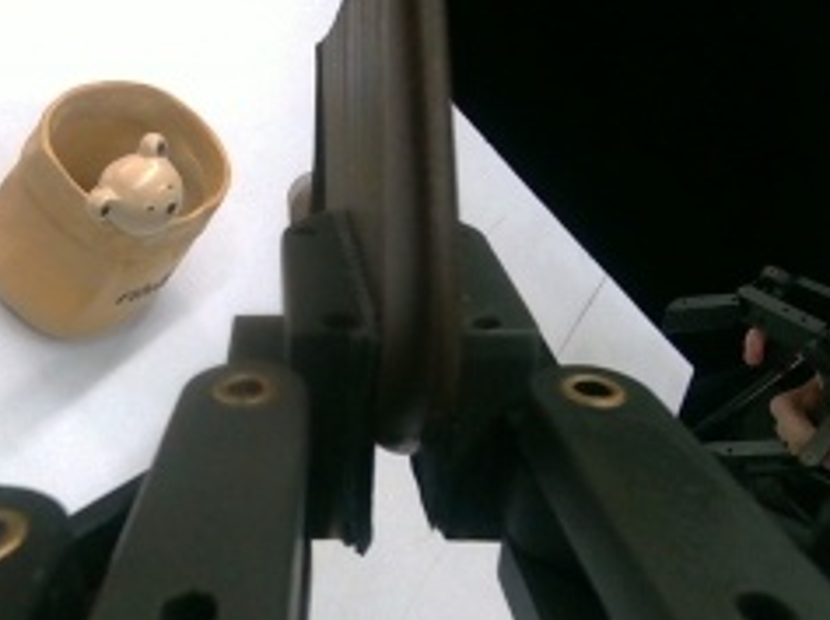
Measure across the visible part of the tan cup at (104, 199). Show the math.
Physical span ≈ 10.5 cm
Edges: (26, 317), (172, 99)
Span in the image = √((172 - 26)² + (317 - 99)²) = 262 px
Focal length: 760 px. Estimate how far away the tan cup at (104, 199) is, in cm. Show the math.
Distance = focal length · physical span / span in the image = 760 · 10.5 / 262 = 30.5 cm
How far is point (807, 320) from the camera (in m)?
0.42
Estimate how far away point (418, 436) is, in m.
0.09
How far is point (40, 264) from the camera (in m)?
0.28
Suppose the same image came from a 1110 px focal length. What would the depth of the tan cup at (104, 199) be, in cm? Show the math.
Distance = focal length · physical span / span in the image = 1110 · 10.5 / 262 = 44.5 cm
